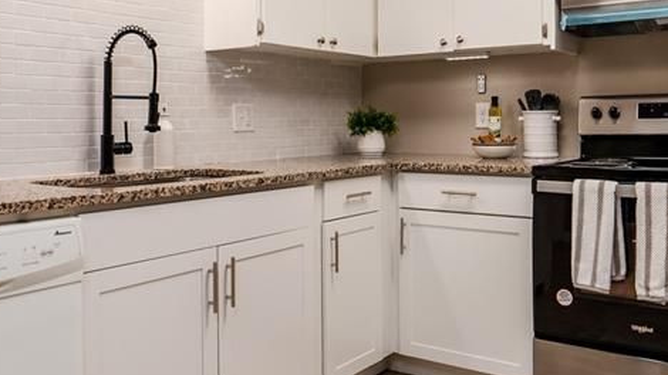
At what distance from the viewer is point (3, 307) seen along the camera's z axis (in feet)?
5.49

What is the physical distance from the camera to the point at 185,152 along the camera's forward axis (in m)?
2.89

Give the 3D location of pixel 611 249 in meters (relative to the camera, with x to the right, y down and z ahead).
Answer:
(0.96, 0.21, 2.34)

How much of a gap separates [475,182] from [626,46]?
3.18 ft

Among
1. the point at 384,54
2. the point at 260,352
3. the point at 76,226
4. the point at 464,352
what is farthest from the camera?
the point at 384,54

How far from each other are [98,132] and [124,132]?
105 millimetres

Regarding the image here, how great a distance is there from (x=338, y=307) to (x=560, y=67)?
1.51m

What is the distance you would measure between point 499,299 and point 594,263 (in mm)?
472

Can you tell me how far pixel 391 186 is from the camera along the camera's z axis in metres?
3.00

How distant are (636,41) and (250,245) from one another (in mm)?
1894

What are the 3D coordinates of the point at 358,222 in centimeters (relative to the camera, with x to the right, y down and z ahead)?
(11, 14, 284)

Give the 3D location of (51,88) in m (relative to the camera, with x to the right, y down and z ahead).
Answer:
(-0.94, -0.34, 2.40)

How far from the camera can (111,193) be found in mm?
1916

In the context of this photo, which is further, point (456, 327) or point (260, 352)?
point (456, 327)

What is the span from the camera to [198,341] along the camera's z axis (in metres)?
2.19

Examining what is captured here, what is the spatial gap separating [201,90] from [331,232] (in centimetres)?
84

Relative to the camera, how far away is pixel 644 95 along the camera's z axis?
283 centimetres

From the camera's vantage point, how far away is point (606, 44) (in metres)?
3.01

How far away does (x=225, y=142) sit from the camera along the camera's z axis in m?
3.06

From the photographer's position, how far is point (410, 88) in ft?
12.0

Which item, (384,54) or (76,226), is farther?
(384,54)

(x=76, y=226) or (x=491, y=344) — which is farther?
(x=491, y=344)

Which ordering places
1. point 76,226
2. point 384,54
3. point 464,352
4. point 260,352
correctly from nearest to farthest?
point 76,226
point 260,352
point 464,352
point 384,54
